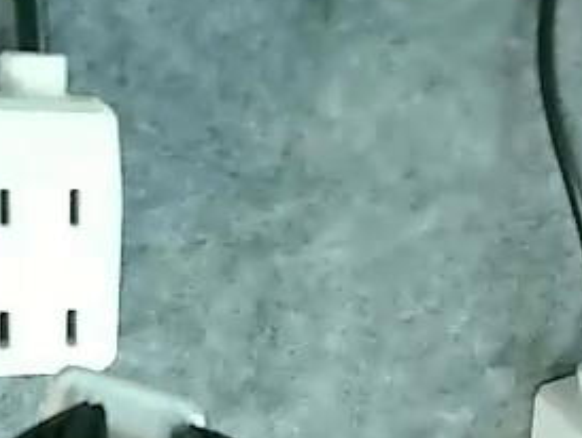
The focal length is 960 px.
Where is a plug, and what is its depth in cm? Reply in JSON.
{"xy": [32, 173], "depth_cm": 15.7}
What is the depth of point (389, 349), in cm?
21.3
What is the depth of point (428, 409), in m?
0.22
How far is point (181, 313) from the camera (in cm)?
19.4
